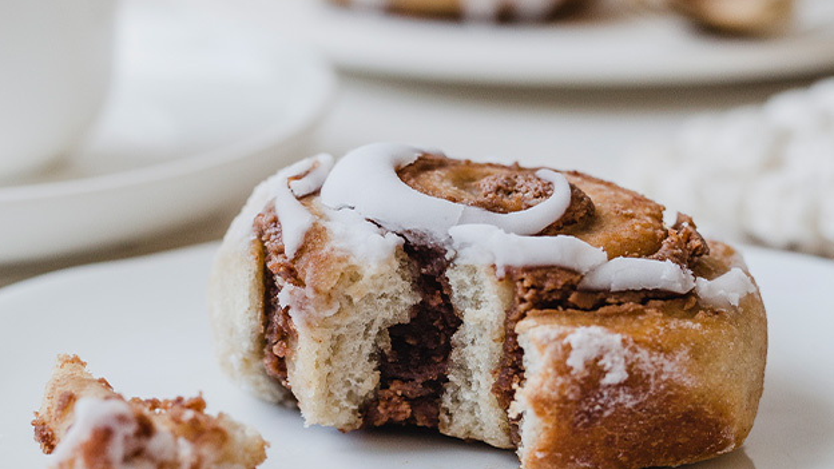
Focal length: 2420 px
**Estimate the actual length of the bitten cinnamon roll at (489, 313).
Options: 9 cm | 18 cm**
9 cm

